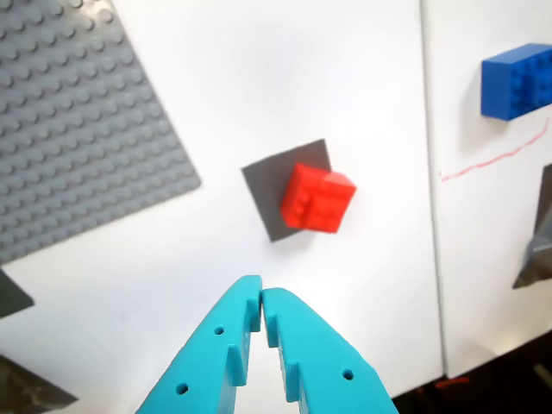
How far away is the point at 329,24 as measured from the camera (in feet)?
0.431

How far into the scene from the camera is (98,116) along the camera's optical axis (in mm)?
127

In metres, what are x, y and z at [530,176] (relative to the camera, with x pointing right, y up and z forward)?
(0.161, 0.018, 0.192)

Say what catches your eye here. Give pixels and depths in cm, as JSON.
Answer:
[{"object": "long blue brick", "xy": [518, 78], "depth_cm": 13.9}, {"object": "red brick", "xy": [316, 198], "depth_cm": 14.5}]

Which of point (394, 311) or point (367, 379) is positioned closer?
point (367, 379)

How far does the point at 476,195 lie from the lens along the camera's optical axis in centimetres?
19.1

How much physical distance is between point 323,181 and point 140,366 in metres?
0.184

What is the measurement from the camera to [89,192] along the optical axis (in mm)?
143

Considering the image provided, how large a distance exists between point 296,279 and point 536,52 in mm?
173

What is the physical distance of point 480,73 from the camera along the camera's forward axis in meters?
0.154

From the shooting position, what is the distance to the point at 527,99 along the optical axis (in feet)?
0.471

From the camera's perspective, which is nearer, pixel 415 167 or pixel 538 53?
pixel 538 53

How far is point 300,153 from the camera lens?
156 millimetres

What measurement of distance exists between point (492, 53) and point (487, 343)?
260 mm

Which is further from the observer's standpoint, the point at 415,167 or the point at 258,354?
the point at 258,354

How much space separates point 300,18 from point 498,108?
109mm

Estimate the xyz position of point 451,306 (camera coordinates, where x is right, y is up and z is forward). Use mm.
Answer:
(139, -83, 243)

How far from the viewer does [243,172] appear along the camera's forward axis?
0.510 feet
